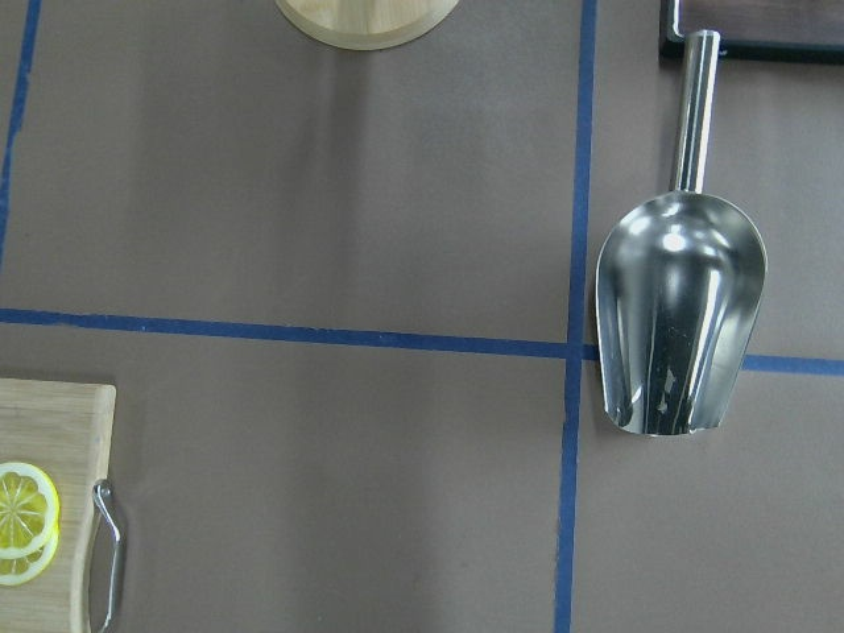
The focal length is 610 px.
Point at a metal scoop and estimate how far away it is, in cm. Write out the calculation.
Pixel: (681, 263)
Endpoints: (621, 221), (763, 250)
Apparent span = √((763 - 621)² + (250 - 221)²) = 145 px
Actual span ≈ 8.3 cm
Distance = focal length × actual span / apparent span = 610 × 8.3 / 145 = 34.9 cm
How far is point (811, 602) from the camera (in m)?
0.373
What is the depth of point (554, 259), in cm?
40.6
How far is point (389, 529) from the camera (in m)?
0.393
